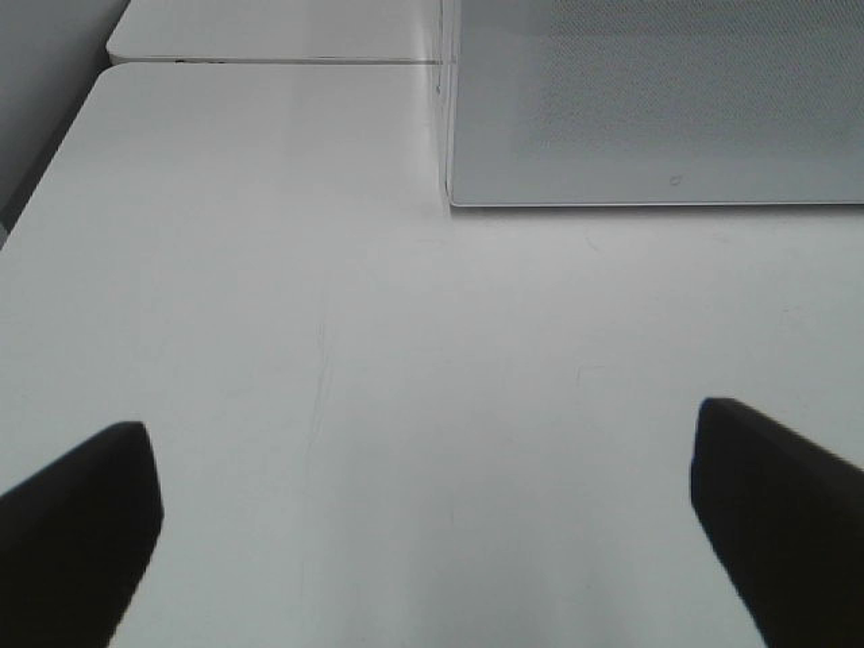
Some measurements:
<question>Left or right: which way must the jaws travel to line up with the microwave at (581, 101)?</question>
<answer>right</answer>
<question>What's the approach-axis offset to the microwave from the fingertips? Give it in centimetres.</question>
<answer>36.1</answer>
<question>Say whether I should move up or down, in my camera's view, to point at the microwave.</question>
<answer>up</answer>
